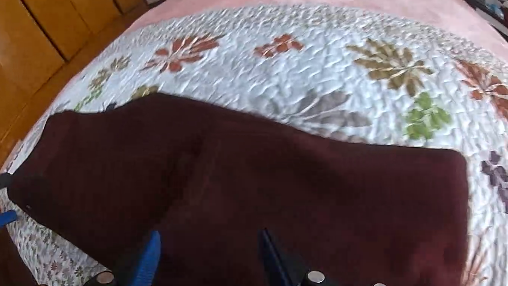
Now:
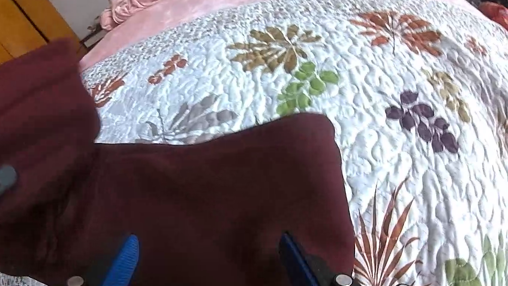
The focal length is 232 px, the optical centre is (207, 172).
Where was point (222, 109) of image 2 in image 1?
[355, 110]
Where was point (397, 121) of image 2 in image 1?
[487, 176]
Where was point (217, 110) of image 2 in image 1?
[350, 110]
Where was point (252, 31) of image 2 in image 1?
[369, 39]
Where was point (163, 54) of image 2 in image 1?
[268, 29]
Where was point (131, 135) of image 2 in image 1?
[242, 104]
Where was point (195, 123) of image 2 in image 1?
[329, 115]
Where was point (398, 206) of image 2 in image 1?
[481, 248]
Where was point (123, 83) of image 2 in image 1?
[218, 45]
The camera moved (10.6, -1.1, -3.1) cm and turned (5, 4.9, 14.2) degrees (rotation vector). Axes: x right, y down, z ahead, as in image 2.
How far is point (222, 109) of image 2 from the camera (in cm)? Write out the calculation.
In image 1: (355, 110)
Lens distortion: too large to triangulate
Estimated depth ≈ 25.8 cm
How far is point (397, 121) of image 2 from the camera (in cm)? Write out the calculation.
In image 1: (487, 176)
Lens distortion: too large to triangulate
Estimated depth ≈ 15.9 cm
